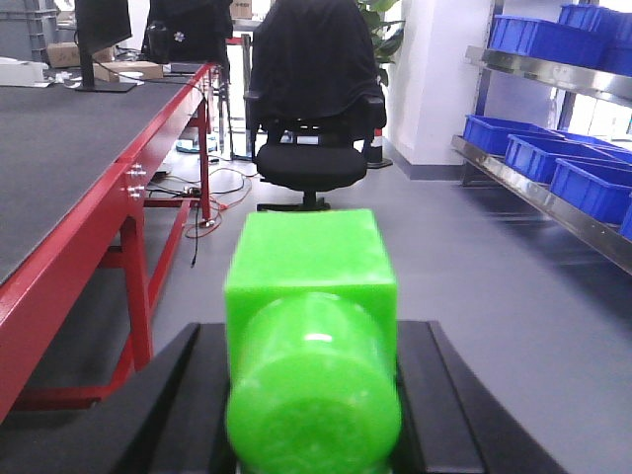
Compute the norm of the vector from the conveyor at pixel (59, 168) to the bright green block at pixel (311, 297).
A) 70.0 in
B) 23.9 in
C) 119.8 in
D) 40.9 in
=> D
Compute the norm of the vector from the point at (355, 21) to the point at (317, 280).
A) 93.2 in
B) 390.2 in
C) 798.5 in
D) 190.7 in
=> A
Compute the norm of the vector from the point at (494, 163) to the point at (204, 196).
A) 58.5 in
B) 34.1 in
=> A
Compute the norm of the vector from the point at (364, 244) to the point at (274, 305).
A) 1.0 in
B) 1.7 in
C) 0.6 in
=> A
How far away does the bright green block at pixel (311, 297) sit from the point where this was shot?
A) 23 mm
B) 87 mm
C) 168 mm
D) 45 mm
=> B
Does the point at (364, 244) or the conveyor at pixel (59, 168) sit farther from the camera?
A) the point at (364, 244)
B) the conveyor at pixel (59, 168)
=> B
